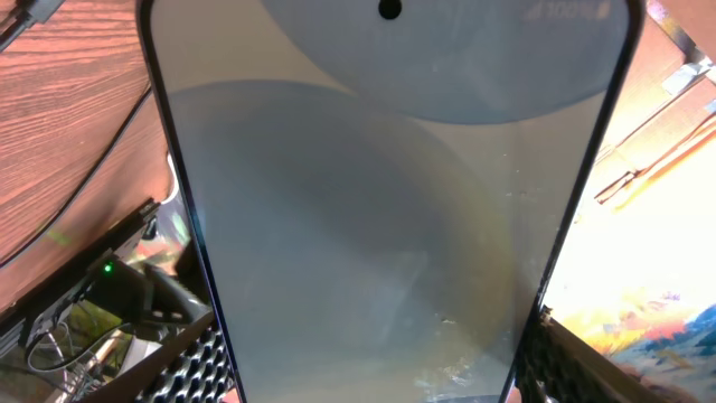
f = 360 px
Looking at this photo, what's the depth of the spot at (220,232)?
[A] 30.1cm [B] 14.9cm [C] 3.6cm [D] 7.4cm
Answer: D
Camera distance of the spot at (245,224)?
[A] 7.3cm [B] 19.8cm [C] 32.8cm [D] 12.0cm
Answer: A
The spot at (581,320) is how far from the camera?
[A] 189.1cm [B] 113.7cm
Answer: B
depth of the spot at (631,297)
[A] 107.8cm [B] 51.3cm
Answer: A
